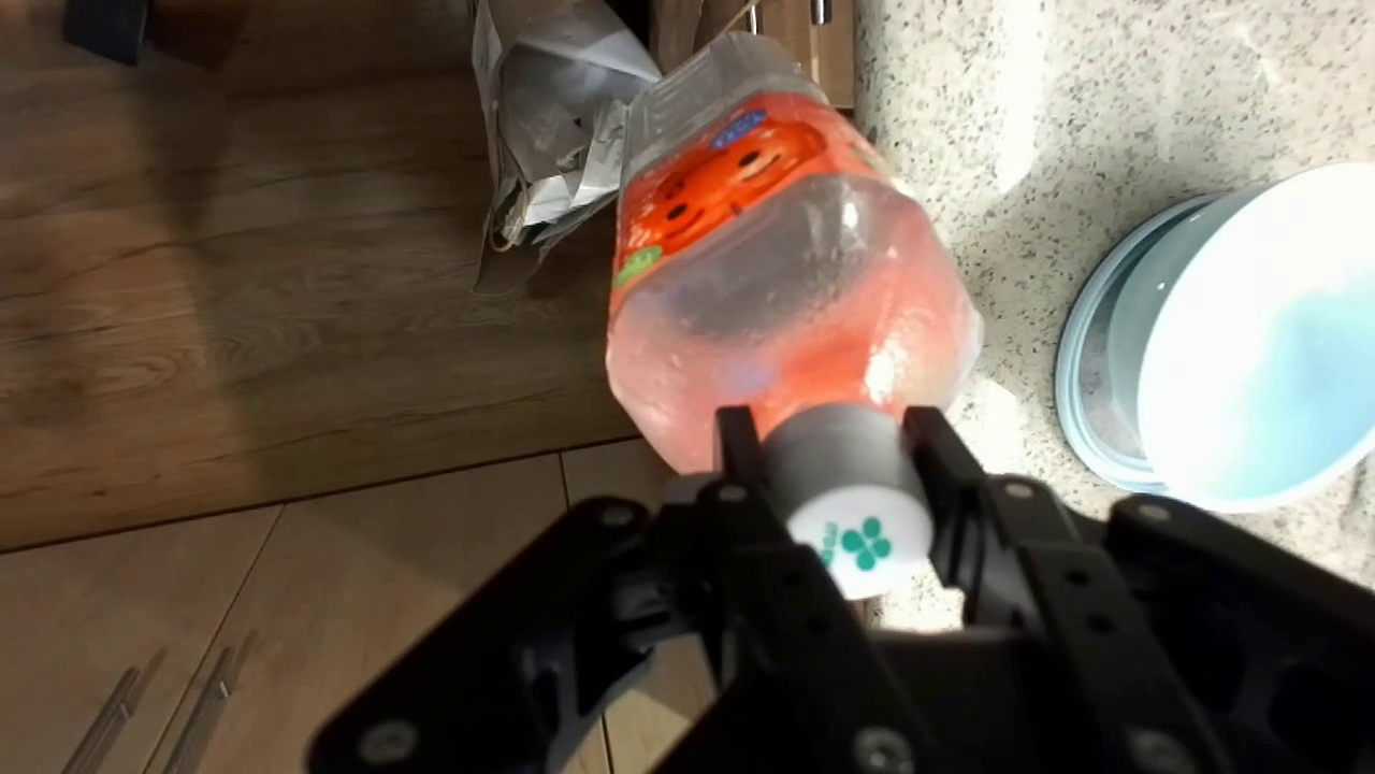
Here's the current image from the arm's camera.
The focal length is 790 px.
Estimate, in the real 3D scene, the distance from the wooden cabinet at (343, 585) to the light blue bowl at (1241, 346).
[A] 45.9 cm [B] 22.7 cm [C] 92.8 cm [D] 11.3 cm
C
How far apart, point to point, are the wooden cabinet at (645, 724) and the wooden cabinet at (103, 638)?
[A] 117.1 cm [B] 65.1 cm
B
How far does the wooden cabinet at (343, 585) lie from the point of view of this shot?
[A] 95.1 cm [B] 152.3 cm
A
